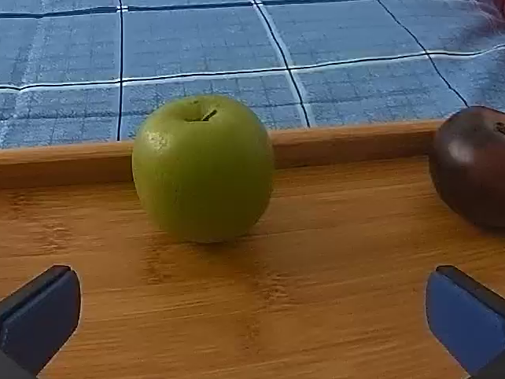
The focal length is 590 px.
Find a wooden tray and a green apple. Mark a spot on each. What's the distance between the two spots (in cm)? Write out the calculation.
Wooden tray: pixel (306, 326), depth ≈ 21.9 cm
Green apple: pixel (203, 169), depth ≈ 21.9 cm
Offset in the image plane ≈ 7.3 cm
Depth offset = 21.9 − 21.9 = 0.0 cm
Straight-line distance = √(offset in the image plane² + depth offset²) = √(7.3² + 0.0²) = 7.3 cm
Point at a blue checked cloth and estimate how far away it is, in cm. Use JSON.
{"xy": [23, 44], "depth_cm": 38.8}
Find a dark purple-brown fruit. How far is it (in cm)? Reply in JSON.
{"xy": [492, 166], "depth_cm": 25.1}
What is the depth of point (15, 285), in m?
0.220
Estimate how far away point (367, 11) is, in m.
0.478
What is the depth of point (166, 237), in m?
0.250
